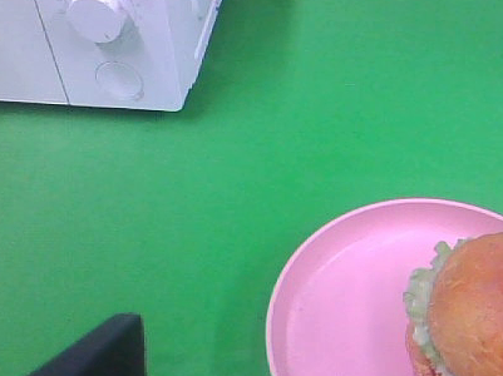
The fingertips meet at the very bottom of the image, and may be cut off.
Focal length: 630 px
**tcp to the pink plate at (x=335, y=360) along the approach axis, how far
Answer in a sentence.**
Depth-wise, along the approach, the pink plate at (x=335, y=360) lies in front of the fingers by 22 centimeters.

